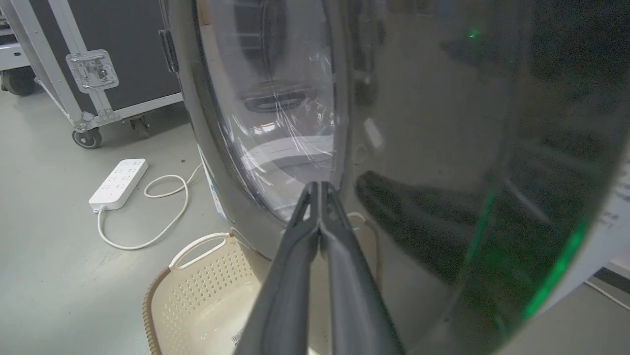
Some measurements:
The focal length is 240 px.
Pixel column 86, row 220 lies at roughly 0.691m from the camera.
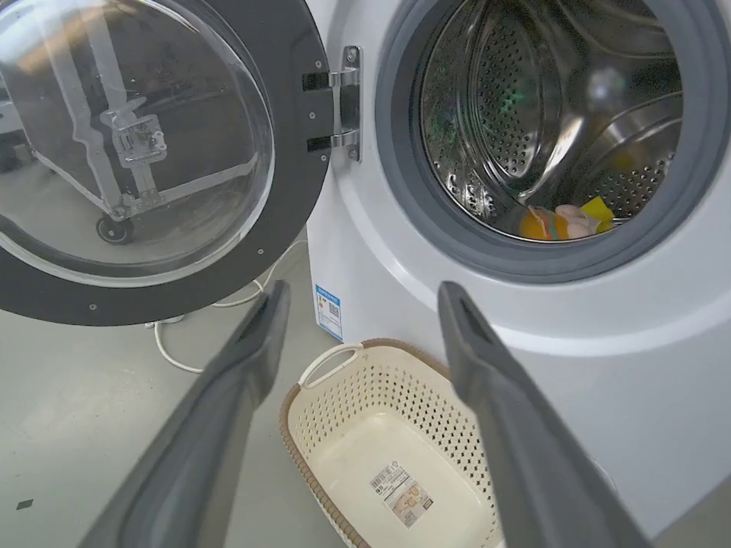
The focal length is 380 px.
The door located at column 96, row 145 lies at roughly 0.303m from the camera.
